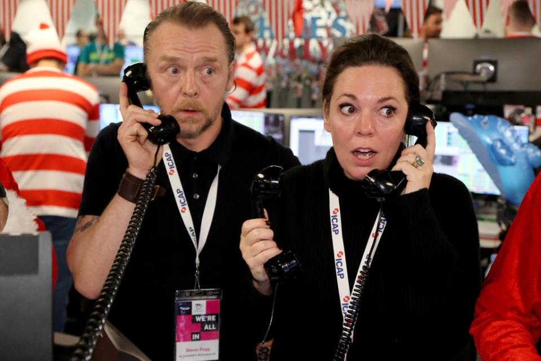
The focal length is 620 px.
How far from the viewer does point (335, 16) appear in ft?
27.7

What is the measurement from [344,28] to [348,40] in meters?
7.10

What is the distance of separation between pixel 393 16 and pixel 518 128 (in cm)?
481

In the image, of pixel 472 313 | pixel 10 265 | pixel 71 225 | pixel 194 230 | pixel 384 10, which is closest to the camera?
pixel 10 265

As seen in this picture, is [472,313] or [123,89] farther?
[123,89]

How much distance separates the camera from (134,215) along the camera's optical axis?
4.75ft

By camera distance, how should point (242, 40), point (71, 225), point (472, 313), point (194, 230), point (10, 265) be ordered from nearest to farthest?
point (10, 265)
point (472, 313)
point (194, 230)
point (71, 225)
point (242, 40)

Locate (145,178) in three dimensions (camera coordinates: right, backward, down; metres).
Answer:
(-0.32, -1.61, -0.01)

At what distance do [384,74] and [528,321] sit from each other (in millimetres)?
678

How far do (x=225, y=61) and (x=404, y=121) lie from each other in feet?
1.95

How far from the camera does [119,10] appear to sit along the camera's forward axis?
6.84 metres

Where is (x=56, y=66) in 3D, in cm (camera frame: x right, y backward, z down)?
(-140, -405, -74)

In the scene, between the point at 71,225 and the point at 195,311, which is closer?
the point at 195,311

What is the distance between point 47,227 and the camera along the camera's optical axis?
149 inches

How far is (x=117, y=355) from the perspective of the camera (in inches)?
58.9

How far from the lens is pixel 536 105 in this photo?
13.3 feet

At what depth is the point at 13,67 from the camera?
7.41 metres

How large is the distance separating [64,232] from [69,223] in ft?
0.20

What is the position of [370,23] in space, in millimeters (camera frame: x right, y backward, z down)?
(1323, -8219, -2068)

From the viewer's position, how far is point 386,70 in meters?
1.59

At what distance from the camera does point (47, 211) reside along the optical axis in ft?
12.1

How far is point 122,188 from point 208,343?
1.57 feet

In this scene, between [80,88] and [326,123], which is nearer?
[326,123]
